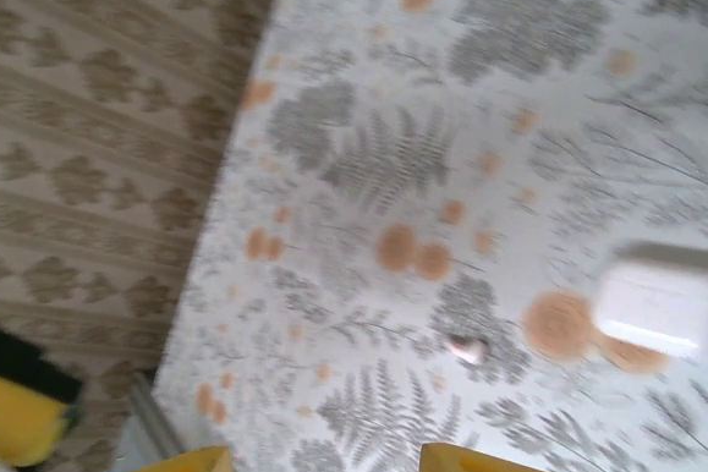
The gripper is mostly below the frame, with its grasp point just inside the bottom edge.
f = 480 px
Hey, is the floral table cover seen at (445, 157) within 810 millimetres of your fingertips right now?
yes
